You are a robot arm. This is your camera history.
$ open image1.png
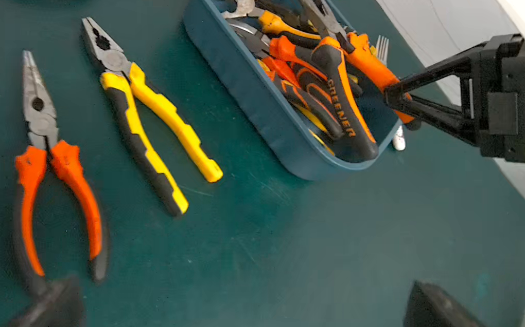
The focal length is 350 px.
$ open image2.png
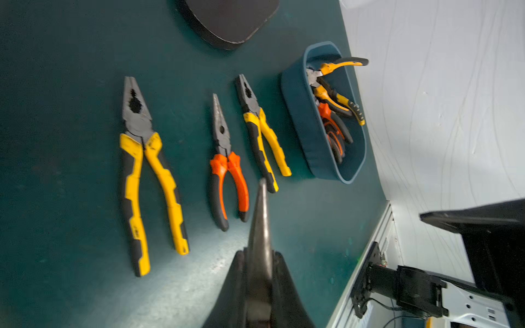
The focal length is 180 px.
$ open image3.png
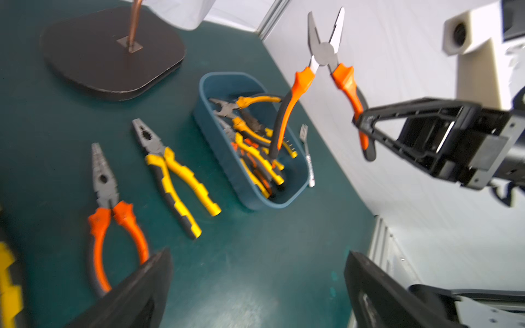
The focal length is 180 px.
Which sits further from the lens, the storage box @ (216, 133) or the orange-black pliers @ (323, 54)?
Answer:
the storage box
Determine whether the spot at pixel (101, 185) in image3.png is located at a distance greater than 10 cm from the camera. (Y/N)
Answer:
Y
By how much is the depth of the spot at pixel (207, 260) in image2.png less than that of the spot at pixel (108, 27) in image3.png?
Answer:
6.0 cm
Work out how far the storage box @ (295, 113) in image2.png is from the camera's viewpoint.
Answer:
33.3 cm
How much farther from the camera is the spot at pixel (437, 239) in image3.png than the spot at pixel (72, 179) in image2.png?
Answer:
39.4 cm
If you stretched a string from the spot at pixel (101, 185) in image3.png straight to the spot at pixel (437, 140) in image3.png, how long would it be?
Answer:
34.5 cm
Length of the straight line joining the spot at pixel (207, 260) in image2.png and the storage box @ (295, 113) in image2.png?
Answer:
25.7 cm
